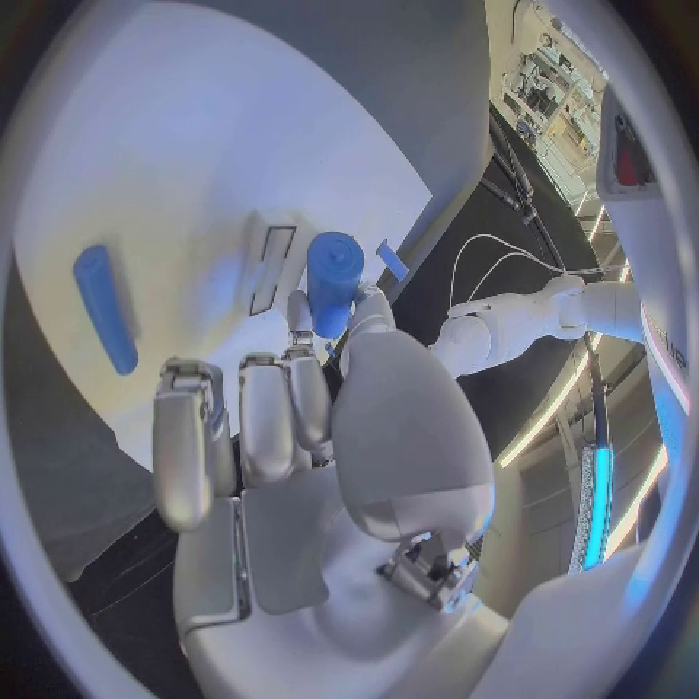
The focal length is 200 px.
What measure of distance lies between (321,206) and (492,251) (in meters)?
0.67

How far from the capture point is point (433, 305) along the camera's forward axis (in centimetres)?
65.8

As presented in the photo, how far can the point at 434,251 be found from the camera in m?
0.61

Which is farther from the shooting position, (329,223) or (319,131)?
(329,223)

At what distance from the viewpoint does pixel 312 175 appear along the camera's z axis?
93 millimetres

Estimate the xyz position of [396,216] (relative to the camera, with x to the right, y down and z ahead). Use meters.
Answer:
(0.066, -0.128, 0.212)

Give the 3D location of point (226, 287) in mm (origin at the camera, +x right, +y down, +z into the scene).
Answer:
(-68, -29, 103)

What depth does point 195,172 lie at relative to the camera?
5.0cm

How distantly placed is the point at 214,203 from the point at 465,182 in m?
0.51

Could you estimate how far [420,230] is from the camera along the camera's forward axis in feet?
1.11

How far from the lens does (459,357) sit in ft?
1.02

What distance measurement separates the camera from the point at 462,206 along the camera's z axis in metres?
0.50

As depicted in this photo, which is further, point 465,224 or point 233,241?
point 465,224

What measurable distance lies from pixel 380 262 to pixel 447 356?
17.5 centimetres

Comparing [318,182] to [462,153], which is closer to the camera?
[318,182]

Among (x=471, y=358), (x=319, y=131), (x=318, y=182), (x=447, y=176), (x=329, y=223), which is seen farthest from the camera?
(x=471, y=358)

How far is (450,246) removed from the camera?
1.890ft

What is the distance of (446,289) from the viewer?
0.62 meters

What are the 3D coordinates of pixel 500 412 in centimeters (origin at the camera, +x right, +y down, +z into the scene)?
(80.0, 25.9, 78.3)

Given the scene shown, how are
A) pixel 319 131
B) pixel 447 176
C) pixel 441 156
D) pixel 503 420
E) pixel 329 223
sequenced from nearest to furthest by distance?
pixel 319 131
pixel 329 223
pixel 441 156
pixel 447 176
pixel 503 420

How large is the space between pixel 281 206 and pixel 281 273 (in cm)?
3.5

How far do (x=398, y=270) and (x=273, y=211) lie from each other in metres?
0.16

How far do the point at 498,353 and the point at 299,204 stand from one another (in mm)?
388
